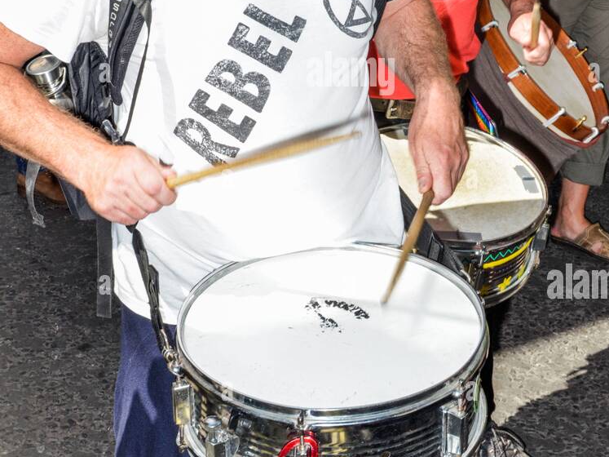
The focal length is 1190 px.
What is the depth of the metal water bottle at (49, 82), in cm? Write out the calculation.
Endpoints: (28, 63), (72, 110)
Real span ≈ 12.9 cm
Apparent span = √((72 - 28)² + (110 - 63)²) = 64 px
Depth = focal length × real span / apparent span = 1190 × 12.9 / 64 = 239.9 cm
